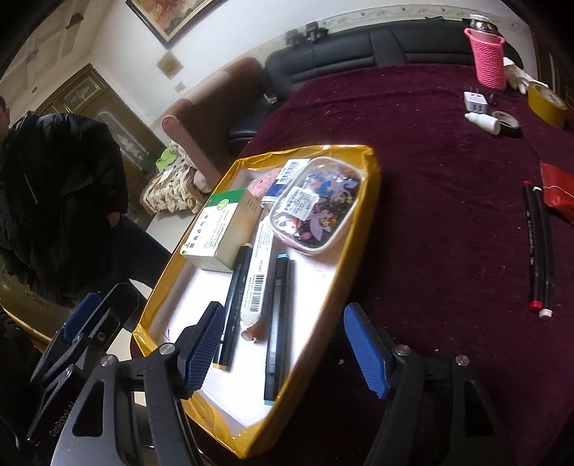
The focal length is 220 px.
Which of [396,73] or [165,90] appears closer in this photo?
[396,73]

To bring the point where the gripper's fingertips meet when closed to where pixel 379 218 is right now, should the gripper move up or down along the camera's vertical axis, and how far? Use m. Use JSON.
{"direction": "up", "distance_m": 0.066}

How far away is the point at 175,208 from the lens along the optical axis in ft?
6.474

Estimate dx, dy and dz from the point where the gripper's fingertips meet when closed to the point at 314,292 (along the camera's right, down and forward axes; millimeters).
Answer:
(29, 6, 72)

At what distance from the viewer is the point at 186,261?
0.978 feet

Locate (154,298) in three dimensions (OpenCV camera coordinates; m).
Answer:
(-0.176, 0.070, 0.261)

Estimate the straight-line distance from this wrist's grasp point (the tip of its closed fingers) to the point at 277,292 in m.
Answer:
0.073

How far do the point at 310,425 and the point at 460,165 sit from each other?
0.318 metres

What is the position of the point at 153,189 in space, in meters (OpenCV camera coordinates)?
(-1.403, -0.627, 2.034)

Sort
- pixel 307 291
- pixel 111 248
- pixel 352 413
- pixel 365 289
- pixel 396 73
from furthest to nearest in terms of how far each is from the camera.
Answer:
pixel 111 248 → pixel 396 73 → pixel 307 291 → pixel 365 289 → pixel 352 413

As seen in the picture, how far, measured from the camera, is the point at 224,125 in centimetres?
127.4

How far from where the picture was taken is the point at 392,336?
5.89 inches

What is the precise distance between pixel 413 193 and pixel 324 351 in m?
0.185

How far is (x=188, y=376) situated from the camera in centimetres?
6.5

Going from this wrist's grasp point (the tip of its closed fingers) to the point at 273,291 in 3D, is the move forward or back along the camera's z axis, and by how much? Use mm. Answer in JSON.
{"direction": "forward", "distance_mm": 77}

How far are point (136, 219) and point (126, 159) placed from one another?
0.862 meters

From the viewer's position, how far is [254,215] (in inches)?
11.11

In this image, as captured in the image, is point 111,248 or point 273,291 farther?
point 111,248

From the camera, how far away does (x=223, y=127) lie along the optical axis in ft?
4.173

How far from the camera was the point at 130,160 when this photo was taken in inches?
90.96

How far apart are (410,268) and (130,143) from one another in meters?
3.381

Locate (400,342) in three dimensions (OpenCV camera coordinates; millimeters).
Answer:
(92, 74, 143)

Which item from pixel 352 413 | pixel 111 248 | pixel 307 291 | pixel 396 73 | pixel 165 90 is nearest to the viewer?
pixel 352 413

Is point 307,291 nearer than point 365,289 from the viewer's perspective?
No

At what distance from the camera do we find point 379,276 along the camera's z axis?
182 mm

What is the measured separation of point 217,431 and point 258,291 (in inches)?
5.37

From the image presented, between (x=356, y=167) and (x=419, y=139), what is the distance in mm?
139
